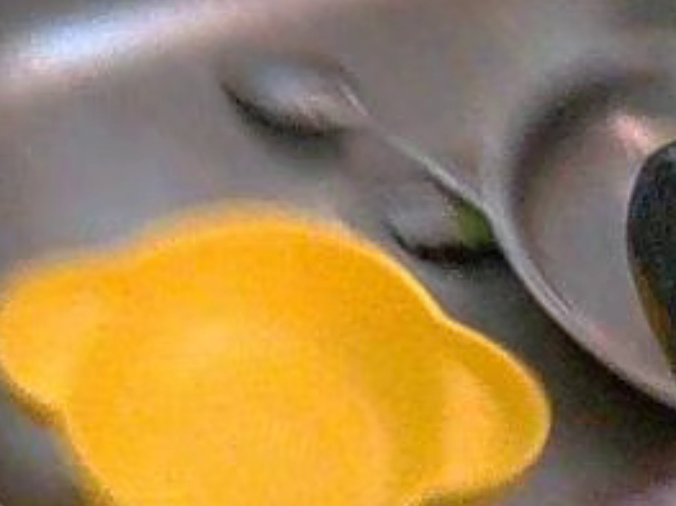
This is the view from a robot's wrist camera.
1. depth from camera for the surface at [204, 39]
The surface at [204, 39] has a depth from the camera of 0.450 m.
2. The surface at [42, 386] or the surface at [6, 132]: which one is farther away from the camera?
Of the surface at [42, 386] and the surface at [6, 132], the one sitting further away is the surface at [6, 132].
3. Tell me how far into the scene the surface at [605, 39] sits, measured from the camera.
The scene depth at the surface at [605, 39] is 0.477 m.
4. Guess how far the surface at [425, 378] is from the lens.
The camera's distance to the surface at [425, 378] comes out to 0.286 m.
